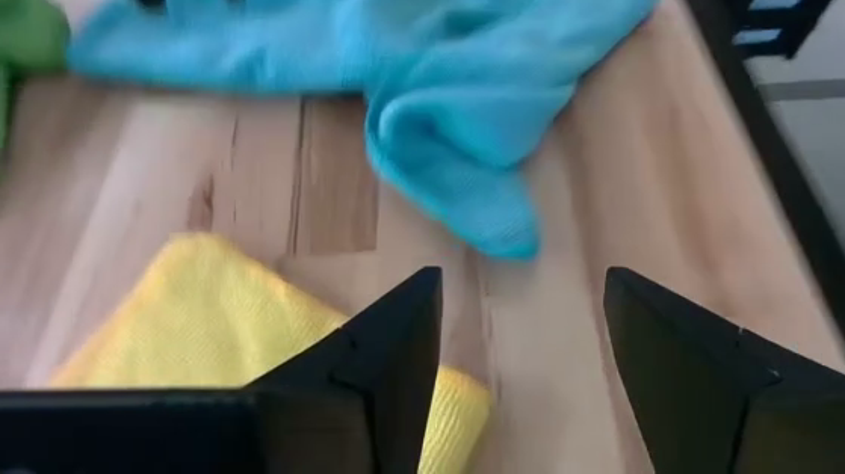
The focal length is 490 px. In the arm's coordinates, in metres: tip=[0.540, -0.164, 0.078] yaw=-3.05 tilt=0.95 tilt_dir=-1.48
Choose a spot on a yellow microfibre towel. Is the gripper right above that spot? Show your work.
Yellow microfibre towel: pixel (213, 320)
Going straight down, the gripper lands at: (516, 387)
Error right in the picture ≈ -0.119 m
Error up in the picture ≈ 0.026 m
Picture right, in the arm's axes = (cos(yaw), sin(yaw)) = (cos(-3.05), sin(-3.05)) = (-0.996, -0.091)
Picture up, in the arm's axes = (-sin(yaw), cos(yaw)) = (0.091, -0.996)
Move = error right × picture right + error up × picture up = -0.119 × (-0.996, -0.091) + 0.026 × (0.091, -0.996) = (0.121, -0.015) m
Target = tip + move = (0.540, -0.164) + (0.121, -0.015) = (0.661, -0.179) m
Distance to move = √(0.121² + (-0.015)²) = 0.122 m
Lined up (within 0.02 m)? 0.122 ≥ 0.02, so no
